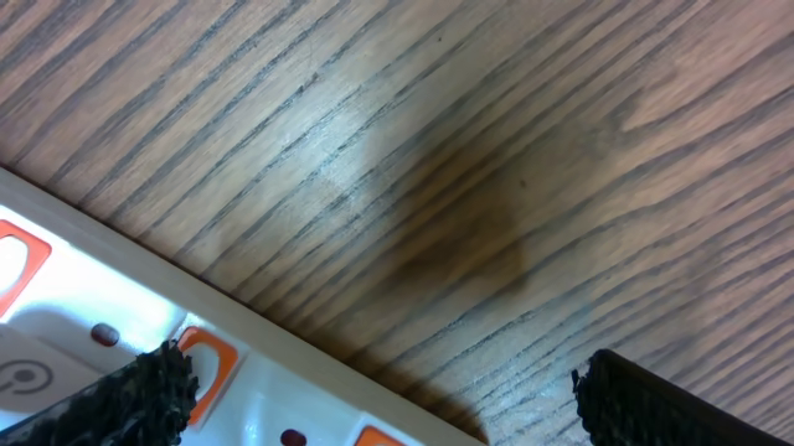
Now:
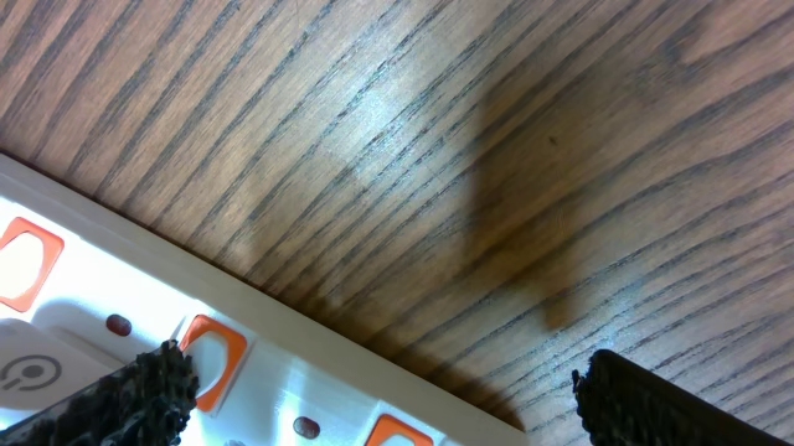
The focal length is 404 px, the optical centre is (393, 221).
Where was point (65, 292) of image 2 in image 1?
[48, 297]
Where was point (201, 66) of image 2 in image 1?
[212, 92]
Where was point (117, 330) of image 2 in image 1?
[102, 340]
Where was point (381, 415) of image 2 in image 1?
[365, 427]
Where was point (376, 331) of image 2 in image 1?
[357, 349]
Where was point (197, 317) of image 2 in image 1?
[189, 329]
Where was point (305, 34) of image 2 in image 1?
[316, 74]
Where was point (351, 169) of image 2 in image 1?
[346, 196]
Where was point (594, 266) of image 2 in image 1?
[552, 293]
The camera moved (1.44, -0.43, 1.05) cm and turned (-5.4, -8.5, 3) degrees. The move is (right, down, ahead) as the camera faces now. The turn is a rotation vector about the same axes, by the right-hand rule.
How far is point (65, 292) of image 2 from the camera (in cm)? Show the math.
Same point in image 1: (48, 297)
Lens distortion: small
Without the rotation = (48, 297) rotated by (5.4, 8.5, -3) degrees = (147, 267)
Disparity in x = 147 - 65 = 82 px
Pixels from centre = 147 - 393 = -246 px
Depth = (focal length · move right - pixels from centre · move ahead) / disparity = (404 · 1.44 - (-246) · 1.05) / 82 = (581.76 - (-258.3)) / 82 = 840.06 / 82 = 10.2 cm
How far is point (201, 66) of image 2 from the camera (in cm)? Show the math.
Same point in image 1: (212, 92)
Lens distortion: small
Without the rotation = (212, 92) rotated by (5.4, 8.5, -3) degrees = (268, 65)
Disparity in x = 268 - 201 = 67 px
Pixels from centre = 268 - 393 = -125 px
Depth = (focal length · move right - pixels from centre · move ahead) / disparity = (404 · 1.44 - (-125) · 1.05) / 67 = (581.76 - (-131.25)) / 67 = 713.01 / 67 = 10.6 cm
